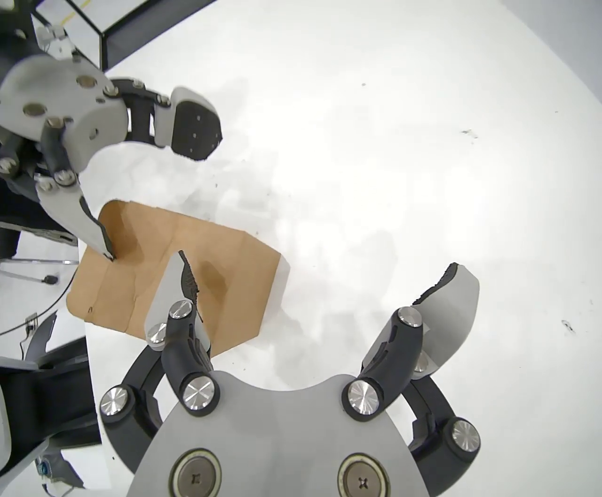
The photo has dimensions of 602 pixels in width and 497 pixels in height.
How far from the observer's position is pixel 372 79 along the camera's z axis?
233mm

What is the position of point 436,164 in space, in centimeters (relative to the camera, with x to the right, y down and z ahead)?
(13.1, -6.8, 19.9)

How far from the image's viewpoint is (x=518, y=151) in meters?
0.183

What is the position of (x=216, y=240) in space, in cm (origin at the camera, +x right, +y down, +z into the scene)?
(-4.7, 0.1, 14.2)

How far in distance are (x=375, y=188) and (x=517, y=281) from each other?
135 millimetres

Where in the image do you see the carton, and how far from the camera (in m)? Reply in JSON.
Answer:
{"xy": [225, 278], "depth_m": 0.139}

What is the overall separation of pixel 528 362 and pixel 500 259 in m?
0.079

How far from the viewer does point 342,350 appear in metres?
0.186

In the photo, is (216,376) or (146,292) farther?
(146,292)

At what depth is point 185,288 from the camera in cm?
9.9

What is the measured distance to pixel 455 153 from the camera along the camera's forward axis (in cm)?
19.7

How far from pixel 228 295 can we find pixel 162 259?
0.046 meters

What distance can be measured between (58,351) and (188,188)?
0.769 meters

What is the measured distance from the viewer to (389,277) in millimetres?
189

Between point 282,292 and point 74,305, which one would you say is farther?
point 282,292

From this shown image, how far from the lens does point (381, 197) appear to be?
20.6cm

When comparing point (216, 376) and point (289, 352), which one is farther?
point (289, 352)

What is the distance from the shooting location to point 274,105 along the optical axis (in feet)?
0.847
